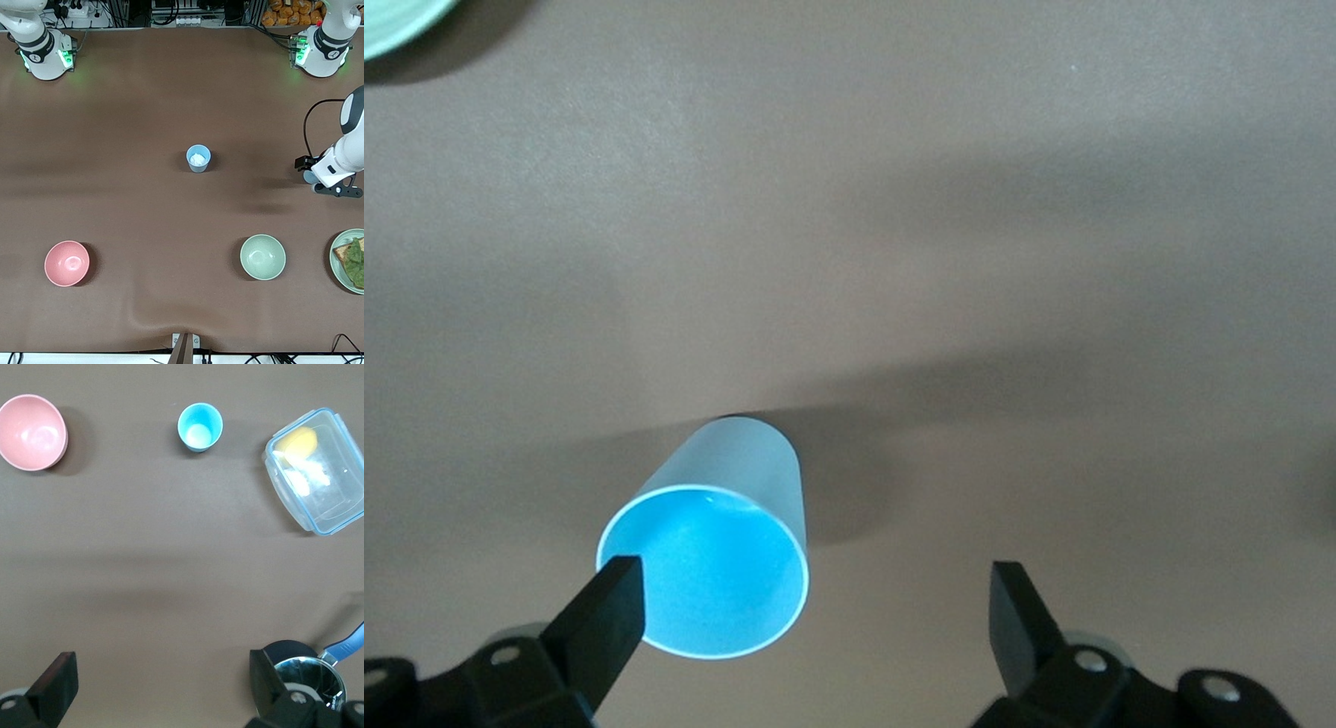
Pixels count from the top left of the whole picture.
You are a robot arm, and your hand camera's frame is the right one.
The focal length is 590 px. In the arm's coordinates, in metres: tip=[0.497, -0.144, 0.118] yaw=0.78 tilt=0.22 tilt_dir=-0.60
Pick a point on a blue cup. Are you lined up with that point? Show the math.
Blue cup: pixel (705, 569)
Spot straight below the gripper: (822, 422)
Offset right in the image ≈ -0.054 m
Offset up in the image ≈ -0.055 m
Image right, in the arm's axes = (cos(yaw), sin(yaw)) = (cos(0.78), sin(0.78)) = (0.711, 0.703)
Image up, in the arm's axes = (-sin(yaw), cos(yaw)) = (-0.703, 0.711)
Move = offset right × image right + offset up × image up = -0.054 × (0.711, 0.703) + (-0.055) × (-0.703, 0.711) = (0.000, -0.077) m
New position = tip + move = (0.497, -0.144) + (0.000, -0.077) = (0.497, -0.221) m
Length of the move = √(0.000² + (-0.077)²) = 0.077 m
Lined up (within 0.02 m)? 0.077 ≥ 0.02, so no
